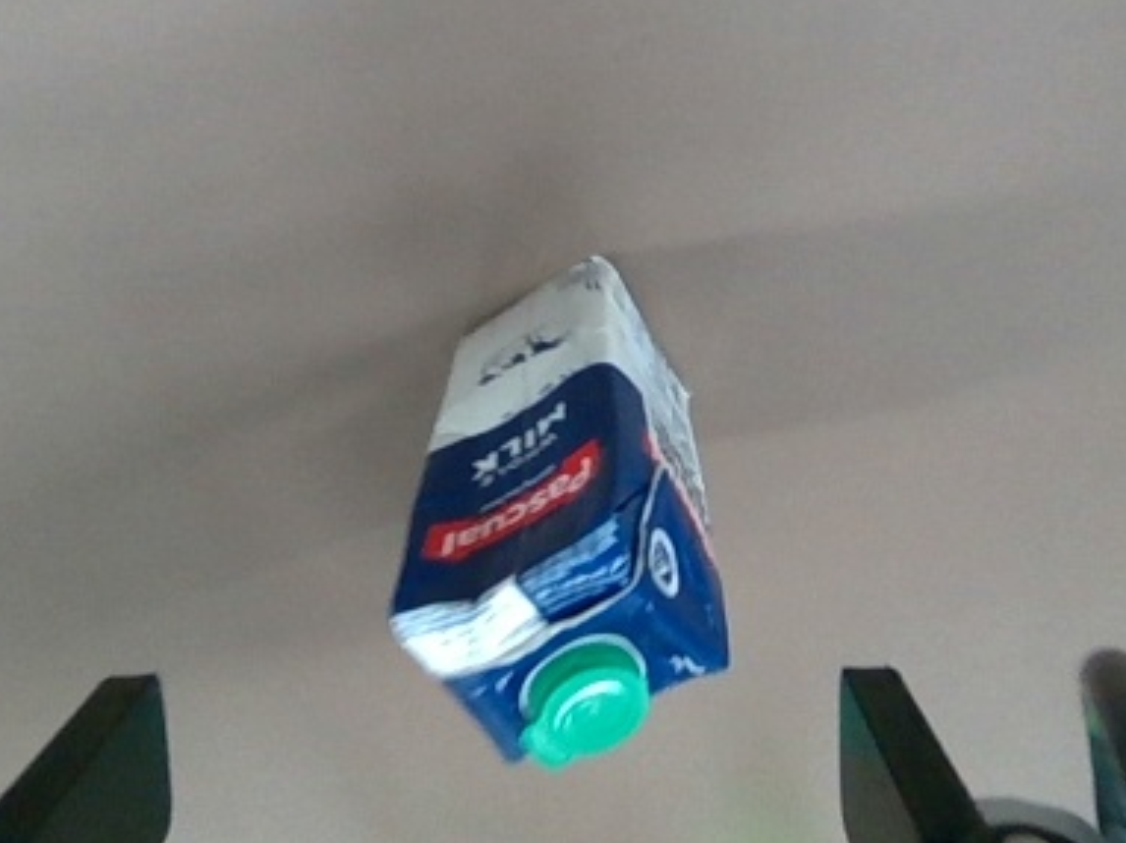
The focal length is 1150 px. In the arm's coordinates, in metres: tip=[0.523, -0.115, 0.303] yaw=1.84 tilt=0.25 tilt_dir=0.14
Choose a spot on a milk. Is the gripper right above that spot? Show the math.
Milk: at (576, 520)
Where the gripper would land: (567, 144)
Offset right in the image ≈ 0.007 m
Offset up in the image ≈ -0.052 m
Image right, in the arm's axes = (cos(yaw), sin(yaw)) = (cos(1.84), sin(1.84)) = (-0.266, 0.964)
Image up, in the arm's axes = (-sin(yaw), cos(yaw)) = (-0.964, -0.266)
Move = offset right × image right + offset up × image up = 0.007 × (-0.266, 0.964) + (-0.052) × (-0.964, -0.266) = (0.048, 0.021) m
Target = tip + move = (0.523, -0.115) + (0.048, 0.021) = (0.571, -0.094) m
Distance to move = √(0.048² + 0.021²) = 0.052 m
Lined up (within 0.02 m)? 0.052 ≥ 0.02, so no
